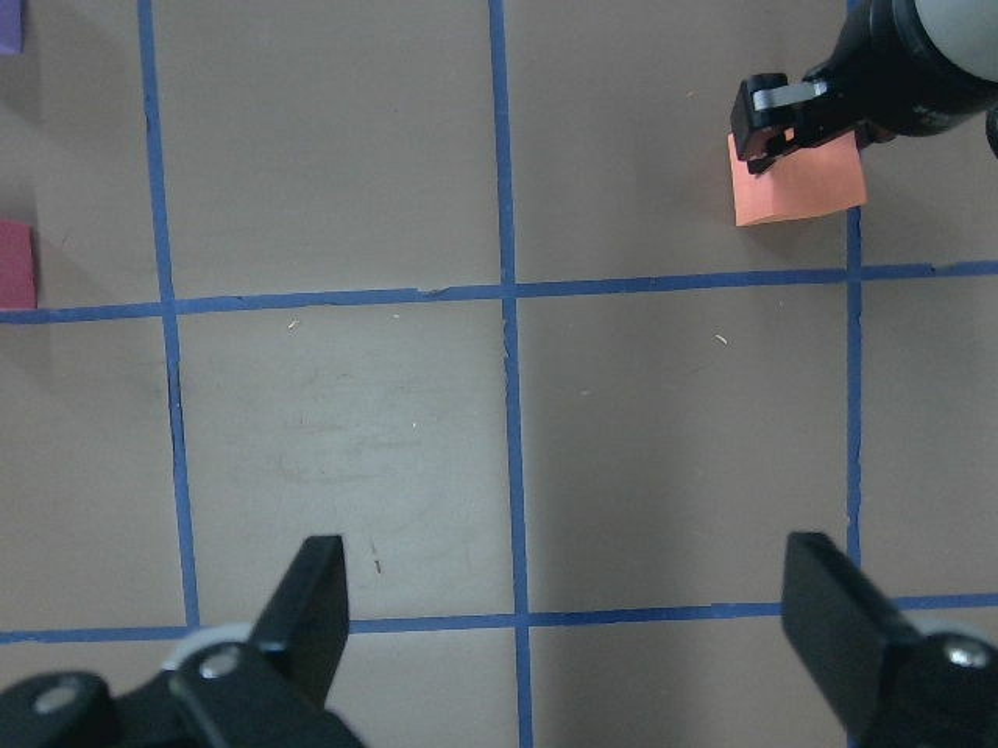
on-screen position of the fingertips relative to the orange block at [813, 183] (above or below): below
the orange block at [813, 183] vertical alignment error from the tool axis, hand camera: up by 9.2 cm
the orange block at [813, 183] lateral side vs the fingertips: right
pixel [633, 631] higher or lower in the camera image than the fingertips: lower
